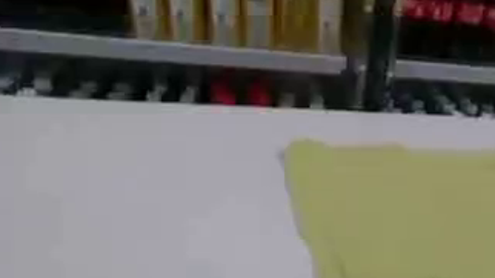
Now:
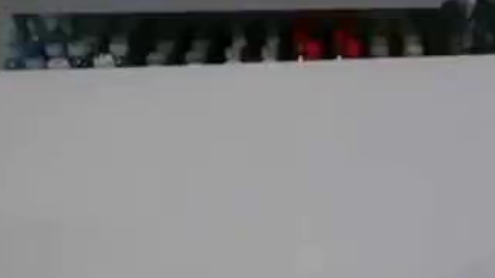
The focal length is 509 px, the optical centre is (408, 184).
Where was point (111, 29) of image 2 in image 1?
[37, 67]
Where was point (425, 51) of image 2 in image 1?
[326, 107]
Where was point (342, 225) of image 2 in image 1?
[214, 205]
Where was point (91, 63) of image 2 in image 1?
[16, 94]
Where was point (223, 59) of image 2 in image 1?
[144, 101]
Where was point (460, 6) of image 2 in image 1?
[355, 75]
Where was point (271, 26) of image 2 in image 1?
[191, 77]
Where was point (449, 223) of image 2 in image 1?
[286, 208]
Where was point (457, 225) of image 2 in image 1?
[290, 209]
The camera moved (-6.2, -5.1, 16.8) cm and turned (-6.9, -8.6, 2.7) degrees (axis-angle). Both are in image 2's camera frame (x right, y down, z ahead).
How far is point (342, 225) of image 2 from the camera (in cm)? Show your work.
In image 1: (214, 205)
Lens distortion: small
Without the rotation = (214, 205) rotated by (6.9, 8.6, -2.7) degrees = (297, 151)
Shift in y = 151 - 225 = -74 px
Pixels from centre = 151 - 184 = -33 px
Depth = (focal length × move down - pixels from centre × move ahead) / shift = (509 × (-5.1) - (-33) × 16.8) / (-74) = (-2595.9 - (-554.4)) / (-74) = -2041.5 / (-74) = 27.6 cm
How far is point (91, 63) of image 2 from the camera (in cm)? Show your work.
In image 1: (16, 94)
Lens distortion: too large to triangulate
Depth by eye ≈ 91.2 cm
